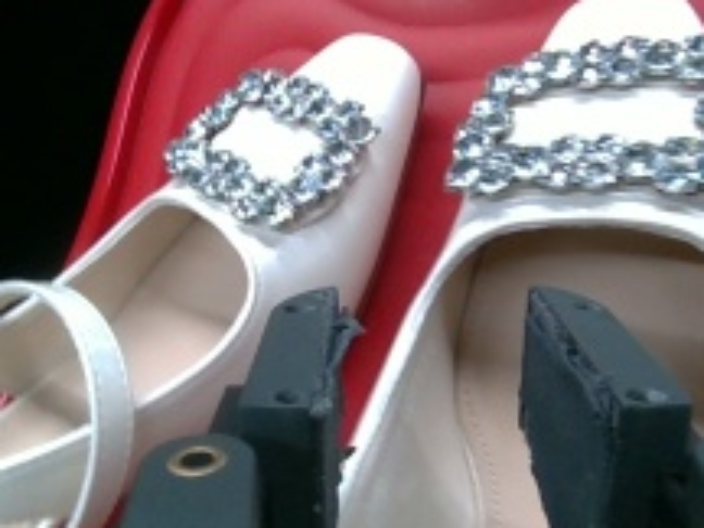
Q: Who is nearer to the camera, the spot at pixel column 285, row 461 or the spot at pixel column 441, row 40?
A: The spot at pixel column 285, row 461 and the spot at pixel column 441, row 40 differ in depth, and the closer of them is the spot at pixel column 285, row 461.
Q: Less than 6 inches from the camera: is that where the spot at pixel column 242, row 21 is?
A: No
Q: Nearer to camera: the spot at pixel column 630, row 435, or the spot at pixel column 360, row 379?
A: Depth-wise, of the spot at pixel column 630, row 435 and the spot at pixel column 360, row 379, the nearer is the spot at pixel column 630, row 435.
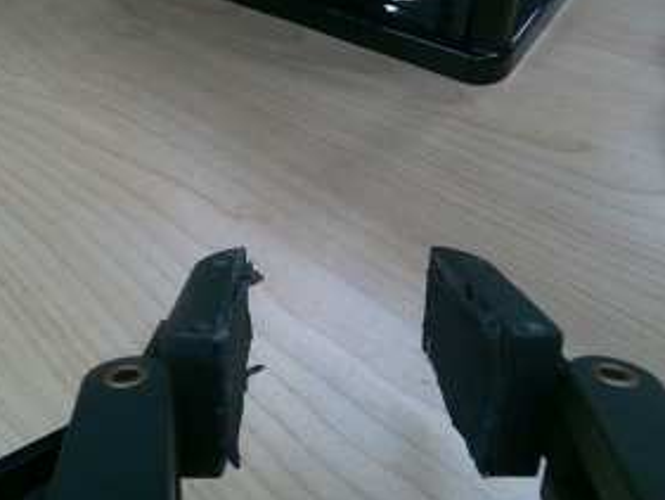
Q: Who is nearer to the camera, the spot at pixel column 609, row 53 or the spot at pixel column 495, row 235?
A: The spot at pixel column 609, row 53 and the spot at pixel column 495, row 235 differ in depth, and the closer of them is the spot at pixel column 495, row 235.
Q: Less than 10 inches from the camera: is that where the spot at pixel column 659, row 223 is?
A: Yes
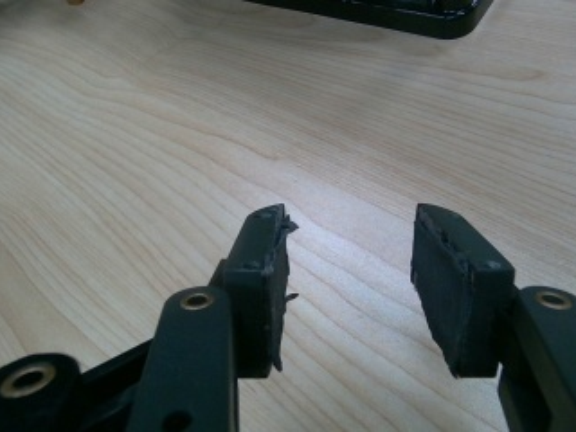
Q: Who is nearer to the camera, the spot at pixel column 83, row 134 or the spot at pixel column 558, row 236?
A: The spot at pixel column 83, row 134 and the spot at pixel column 558, row 236 differ in depth, and the closer of them is the spot at pixel column 558, row 236.
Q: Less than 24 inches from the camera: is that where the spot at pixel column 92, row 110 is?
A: Yes
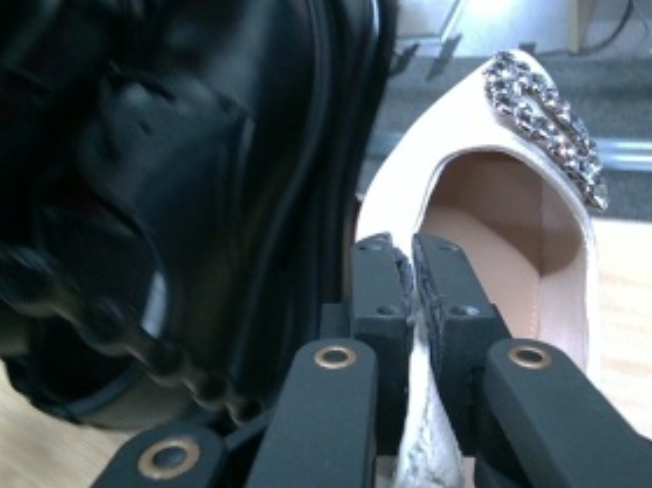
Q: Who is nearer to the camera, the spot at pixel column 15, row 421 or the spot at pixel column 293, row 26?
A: The spot at pixel column 15, row 421 and the spot at pixel column 293, row 26 differ in depth, and the closer of them is the spot at pixel column 293, row 26.
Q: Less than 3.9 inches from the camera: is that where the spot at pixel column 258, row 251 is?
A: No
